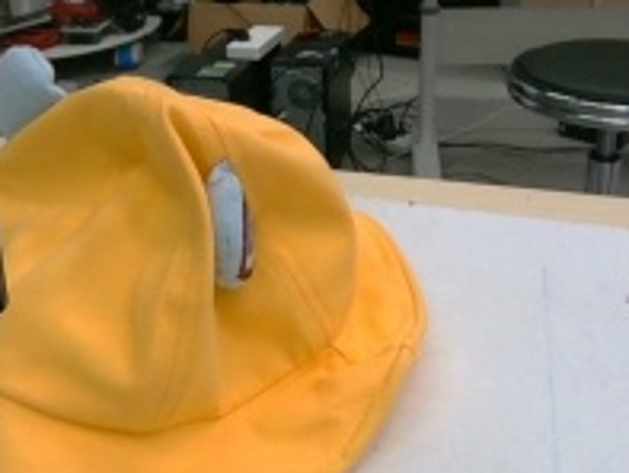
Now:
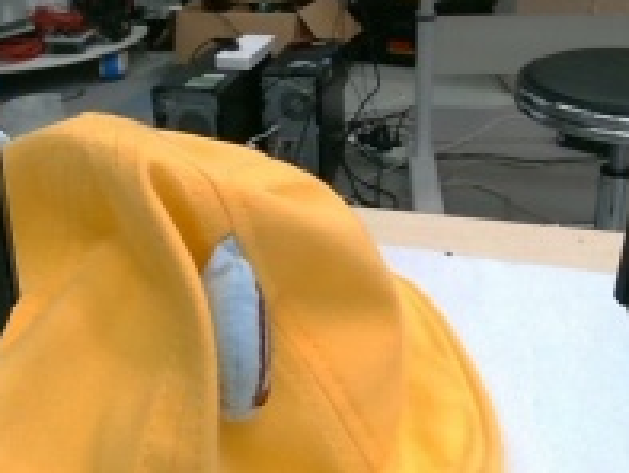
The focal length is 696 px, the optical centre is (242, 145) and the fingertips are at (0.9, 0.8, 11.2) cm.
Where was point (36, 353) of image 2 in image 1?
[88, 240]
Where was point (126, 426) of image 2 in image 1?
[152, 282]
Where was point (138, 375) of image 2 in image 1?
[160, 252]
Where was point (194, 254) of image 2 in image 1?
[199, 169]
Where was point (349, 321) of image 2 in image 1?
[314, 231]
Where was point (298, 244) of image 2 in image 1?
[276, 171]
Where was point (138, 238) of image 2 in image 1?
[160, 159]
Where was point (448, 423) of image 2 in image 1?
[389, 313]
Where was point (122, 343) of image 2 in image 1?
[148, 232]
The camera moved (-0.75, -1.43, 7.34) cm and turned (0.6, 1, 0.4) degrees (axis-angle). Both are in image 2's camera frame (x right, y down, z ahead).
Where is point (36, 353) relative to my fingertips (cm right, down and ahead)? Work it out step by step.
Match in image 1: (88, 240)
Lens distortion: small
Corrected for the turn = (88, 240) rotated by (-0.6, -1, -0.4) degrees = (76, 249)
Disparity in y = 249 - 353 = -104 px
Pixels from centre = 249 - 145 = 104 px
Depth = (focal length × move down - pixels from centre × move ahead) / disparity = (696 × (-1.43) - 104 × 7.34) / (-104) = (-995.28 - 763.36) / (-104) = -1758.64 / (-104) = 16.9 cm
Right of the camera = (x - centre x) × depth / focal length = (36 - 242) × 16.9 / 696 = -5.0 cm
Down from the camera = (y - centre y) × depth / focal length = (353 - 145) × 16.9 / 696 = 5.1 cm
From the fingertips = (right, down, depth) - fingertips = (-5.0, 5.1, 16.9) - (0.9, 0.8, 11.2) = (-5.9, 4.3, 5.7) cm
Would closing now pinch that exact spot? no
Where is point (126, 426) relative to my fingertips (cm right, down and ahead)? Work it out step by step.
Match in image 1: (152, 282)
Lens distortion: small
Corrected for the turn = (152, 282) rotated by (-0.6, -1, -0.4) degrees = (140, 291)
Disparity in y = 291 - 426 = -135 px
Pixels from centre = 291 - 145 = 146 px
Depth = (focal length × move down - pixels from centre × move ahead) / disparity = (696 × (-1.43) - 146 × 7.34) / (-135) = (-995.28 - 1071.64) / (-135) = -2066.92 / (-135) = 15.3 cm
Right of the camera = (x - centre x) × depth / focal length = (126 - 242) × 15.3 / 696 = -2.6 cm
Down from the camera = (y - centre y) × depth / focal length = (426 - 145) × 15.3 / 696 = 6.2 cm
From the fingertips = (right, down, depth) - fingertips = (-2.6, 6.2, 15.3) - (0.9, 0.8, 11.2) = (-3.5, 5.4, 4.1) cm
Would closing now pinch that exact spot? no
